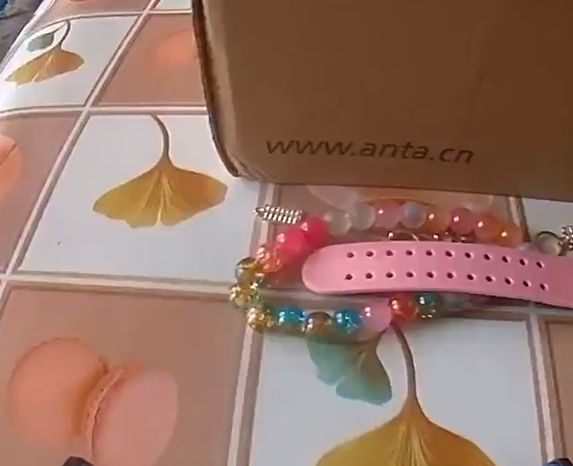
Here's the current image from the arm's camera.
From where the picture was taken, pixel 72,423 is about 144 millimetres away.
Seen from the camera, pixel 59,220 lies at a depth of 194 millimetres.
The segment joining pixel 160,208 and pixel 199,406 has a length of 79 millimetres.
The distance from the camera to pixel 160,208 comes out to 196 millimetres.
Pixel 513,47 lies at a distance from pixel 72,423 of about 175 millimetres.
Judging by eye, pixel 513,47 is 149 millimetres from the camera.
